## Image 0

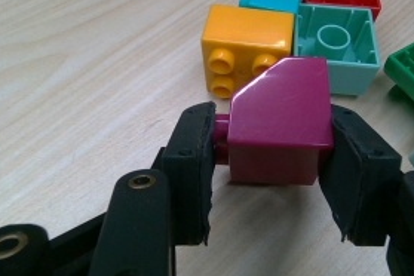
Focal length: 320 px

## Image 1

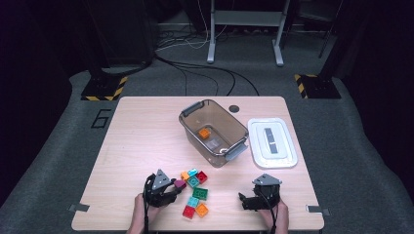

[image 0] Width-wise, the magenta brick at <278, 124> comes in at three centimetres.
